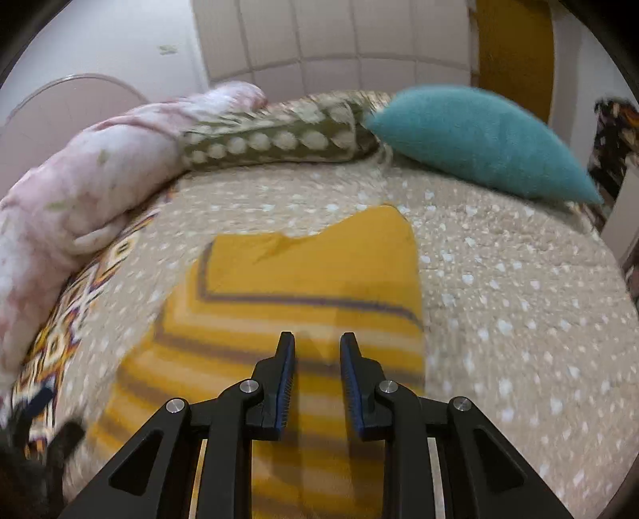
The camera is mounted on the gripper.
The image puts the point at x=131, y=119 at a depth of 34 cm.
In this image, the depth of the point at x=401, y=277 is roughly 17 cm.
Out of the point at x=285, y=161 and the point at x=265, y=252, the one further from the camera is the point at x=285, y=161.
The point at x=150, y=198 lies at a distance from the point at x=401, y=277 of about 58 cm.
